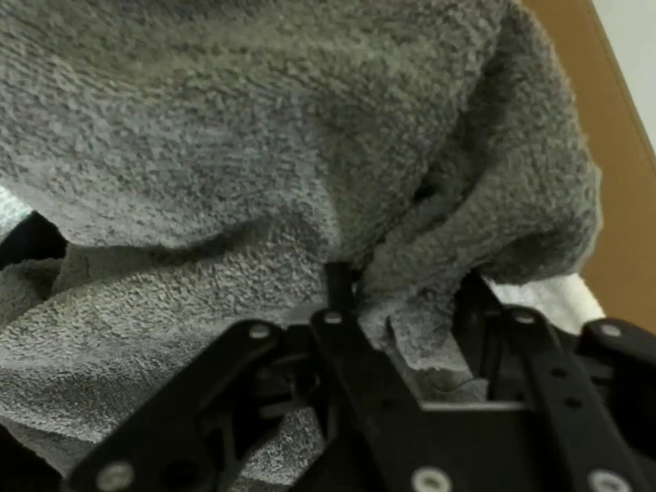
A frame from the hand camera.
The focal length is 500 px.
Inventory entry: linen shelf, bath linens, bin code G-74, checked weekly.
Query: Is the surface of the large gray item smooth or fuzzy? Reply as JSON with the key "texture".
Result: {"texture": "fuzzy"}
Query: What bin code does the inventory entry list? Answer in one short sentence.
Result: The bin code is G-74.
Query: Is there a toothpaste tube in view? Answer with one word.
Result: No
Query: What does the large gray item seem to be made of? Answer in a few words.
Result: Soft terry cloth fabric
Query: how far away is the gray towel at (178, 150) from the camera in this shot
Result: 14.5 centimeters
